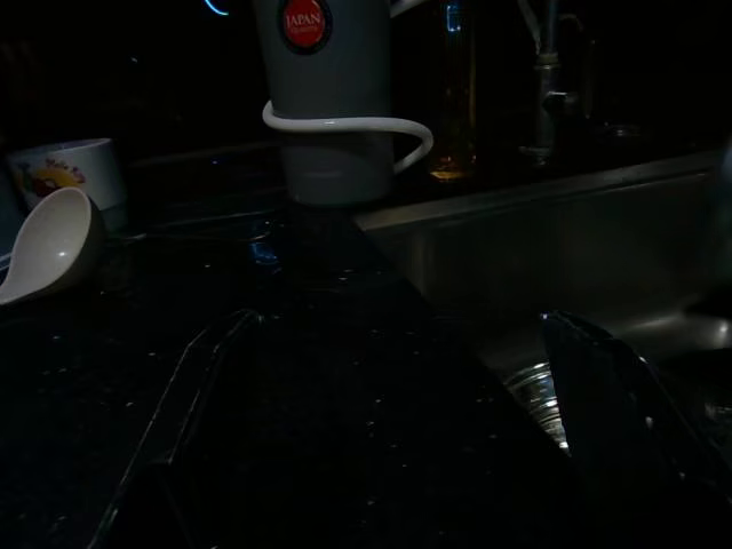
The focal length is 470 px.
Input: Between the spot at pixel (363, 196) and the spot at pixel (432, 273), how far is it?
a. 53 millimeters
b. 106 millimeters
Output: b
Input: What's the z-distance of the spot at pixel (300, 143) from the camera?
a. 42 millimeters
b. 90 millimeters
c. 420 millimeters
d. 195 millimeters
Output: c
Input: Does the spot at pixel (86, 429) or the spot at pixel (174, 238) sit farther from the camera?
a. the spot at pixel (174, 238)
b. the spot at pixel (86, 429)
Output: a
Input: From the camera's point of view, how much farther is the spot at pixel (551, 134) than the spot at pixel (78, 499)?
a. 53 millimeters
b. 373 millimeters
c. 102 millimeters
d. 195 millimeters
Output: b
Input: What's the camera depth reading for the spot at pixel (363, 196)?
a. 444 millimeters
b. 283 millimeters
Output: a
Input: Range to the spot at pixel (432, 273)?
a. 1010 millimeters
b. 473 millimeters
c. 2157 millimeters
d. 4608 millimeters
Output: b
